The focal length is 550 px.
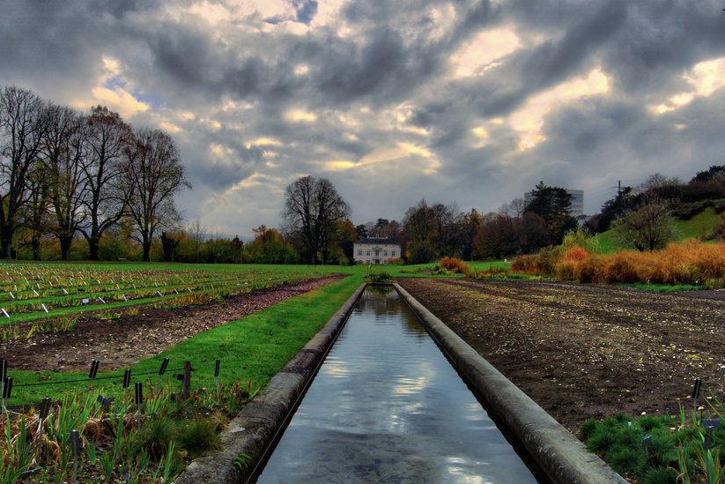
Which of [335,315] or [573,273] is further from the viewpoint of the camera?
[573,273]

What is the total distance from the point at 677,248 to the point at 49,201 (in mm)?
44264

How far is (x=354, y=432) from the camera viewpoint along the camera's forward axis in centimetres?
529

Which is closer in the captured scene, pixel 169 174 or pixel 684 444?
pixel 684 444

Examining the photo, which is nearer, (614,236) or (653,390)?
(653,390)

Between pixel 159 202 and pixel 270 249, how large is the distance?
20928 millimetres

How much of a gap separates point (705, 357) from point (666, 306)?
7.23 meters

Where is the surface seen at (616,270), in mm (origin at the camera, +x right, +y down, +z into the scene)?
(11438, 1360, 24303)

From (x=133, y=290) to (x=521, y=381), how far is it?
14.5 meters

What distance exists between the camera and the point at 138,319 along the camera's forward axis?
444 inches

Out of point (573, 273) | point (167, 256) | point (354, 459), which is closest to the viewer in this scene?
point (354, 459)

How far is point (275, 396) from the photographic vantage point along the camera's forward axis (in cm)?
562

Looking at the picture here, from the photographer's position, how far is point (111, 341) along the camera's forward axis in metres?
8.54

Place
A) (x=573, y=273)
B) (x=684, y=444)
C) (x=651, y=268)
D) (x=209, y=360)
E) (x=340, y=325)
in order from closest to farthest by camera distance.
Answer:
(x=684, y=444) < (x=209, y=360) < (x=340, y=325) < (x=651, y=268) < (x=573, y=273)

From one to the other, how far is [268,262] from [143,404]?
64.6 meters

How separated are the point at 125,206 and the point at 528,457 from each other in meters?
50.4

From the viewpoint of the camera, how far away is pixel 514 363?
750cm

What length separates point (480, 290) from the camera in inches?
883

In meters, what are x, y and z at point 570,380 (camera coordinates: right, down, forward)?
(2.40, 1.61, 6.18)

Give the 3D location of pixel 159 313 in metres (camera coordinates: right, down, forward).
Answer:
(-4.45, 1.64, 12.43)

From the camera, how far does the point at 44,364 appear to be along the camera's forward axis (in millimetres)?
6598

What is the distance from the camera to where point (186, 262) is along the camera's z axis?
60266 millimetres

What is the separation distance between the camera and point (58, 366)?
650 cm
